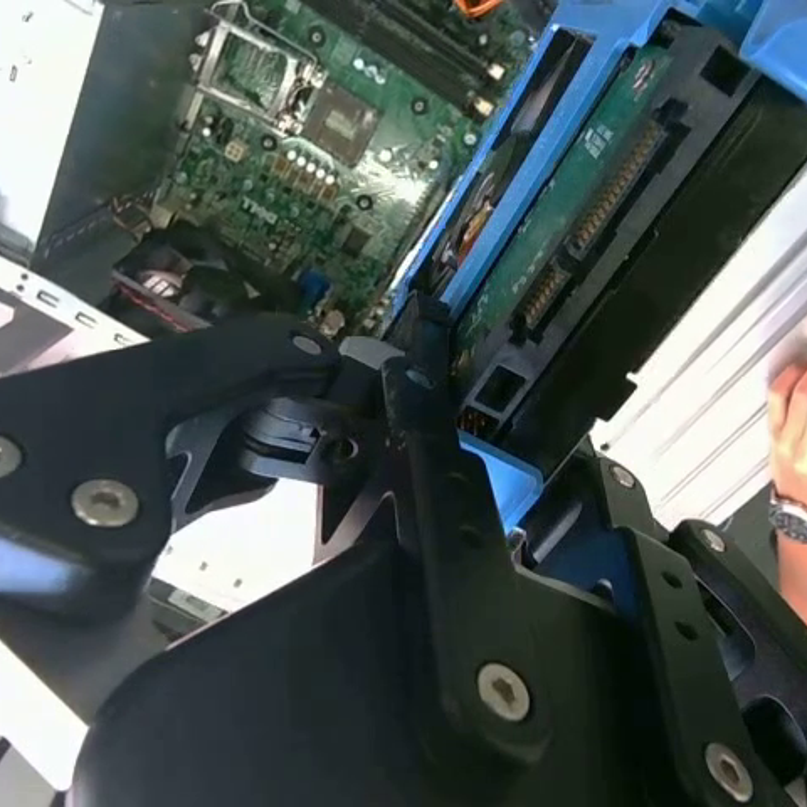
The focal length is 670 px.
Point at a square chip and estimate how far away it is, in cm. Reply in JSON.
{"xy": [342, 121], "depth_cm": 43.8}
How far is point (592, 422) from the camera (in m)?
0.123
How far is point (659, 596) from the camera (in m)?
0.092
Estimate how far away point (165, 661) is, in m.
0.061
